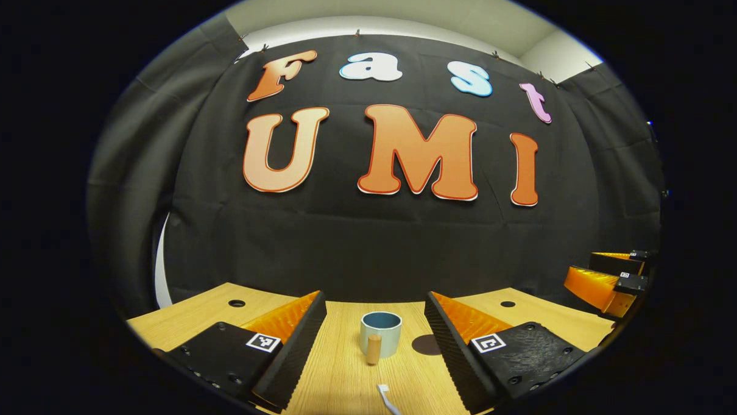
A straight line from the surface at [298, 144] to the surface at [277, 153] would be 7.5cm long.
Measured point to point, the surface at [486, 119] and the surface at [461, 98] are 12.5cm apart.
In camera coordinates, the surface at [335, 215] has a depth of 52.9cm.
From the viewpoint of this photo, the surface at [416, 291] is 53.0cm away.
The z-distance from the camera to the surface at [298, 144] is 53.8cm.
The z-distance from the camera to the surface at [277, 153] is 54.0cm.
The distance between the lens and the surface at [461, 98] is 53.8cm.
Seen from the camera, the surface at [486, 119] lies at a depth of 52.2cm.
